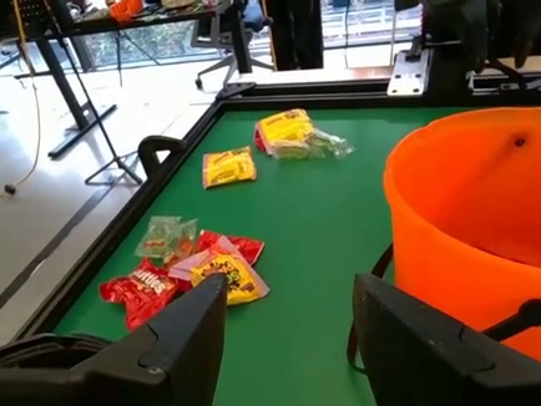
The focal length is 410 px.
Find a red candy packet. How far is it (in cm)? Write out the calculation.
Pixel: (143, 290)
Edges: (122, 303), (164, 270)
Apparent span = √((164 - 122)² + (303 - 270)²) = 53 px
Real span ≈ 5.3 cm
Depth = focal length · real span / apparent span = 410 · 5.3 / 53 = 41.0 cm
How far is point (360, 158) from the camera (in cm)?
52.9
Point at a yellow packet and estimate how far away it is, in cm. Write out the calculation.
Pixel: (229, 167)
Edges: (203, 171), (253, 162)
Apparent span = √((253 - 203)² + (171 - 162)²) = 51 px
Real span ≈ 7.0 cm
Depth = focal length · real span / apparent span = 410 · 7.0 / 51 = 56.3 cm
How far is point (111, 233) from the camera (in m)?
0.491
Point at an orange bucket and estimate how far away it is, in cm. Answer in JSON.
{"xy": [511, 178], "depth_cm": 32.9}
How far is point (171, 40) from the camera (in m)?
3.530
